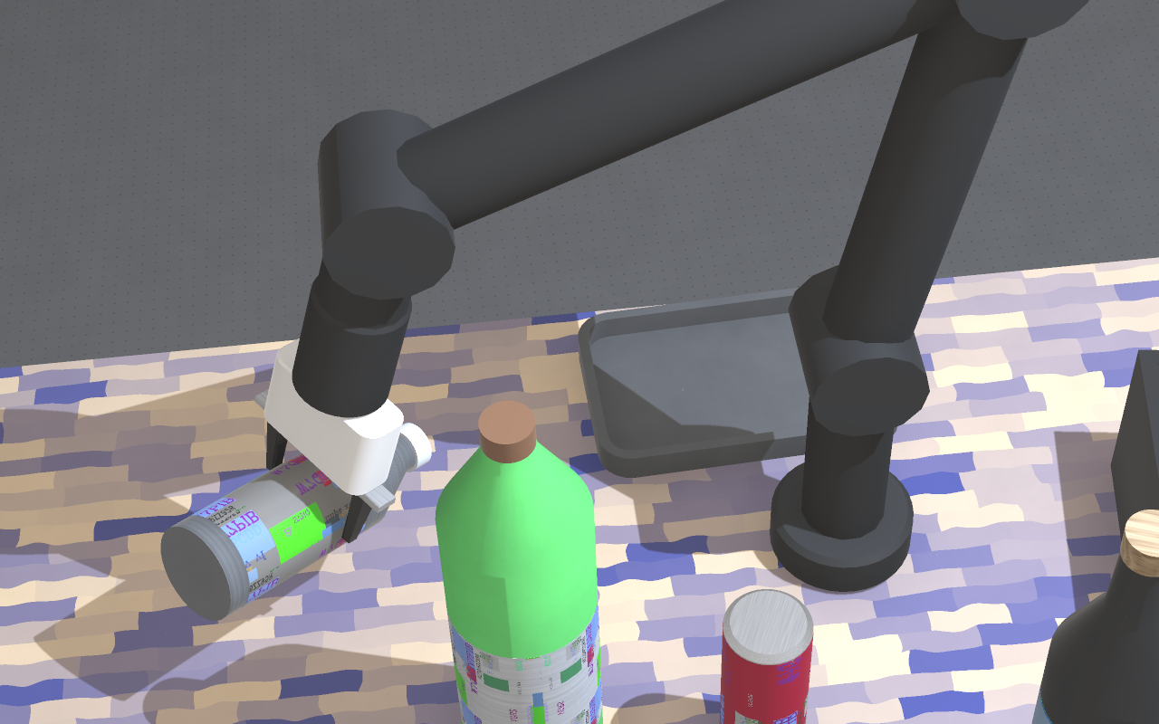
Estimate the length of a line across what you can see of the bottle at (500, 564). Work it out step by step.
Physical span ≈ 8.5 cm
Edge pixels: (441, 567), (595, 560)
Span in the image = √((595 - 441)² + (567 - 560)²) = 154 px
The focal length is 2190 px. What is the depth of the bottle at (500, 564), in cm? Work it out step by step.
Distance from the camera = focal length × physical span / span in the image = 2190 × 8.5 / 154 = 120.9 cm
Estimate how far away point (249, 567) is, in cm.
131.4
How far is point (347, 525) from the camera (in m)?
1.358
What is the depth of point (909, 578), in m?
1.455
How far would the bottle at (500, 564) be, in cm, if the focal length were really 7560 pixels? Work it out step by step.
Distance from the camera = focal length × physical span / span in the image = 7560 × 8.5 / 154 = 417.3 cm
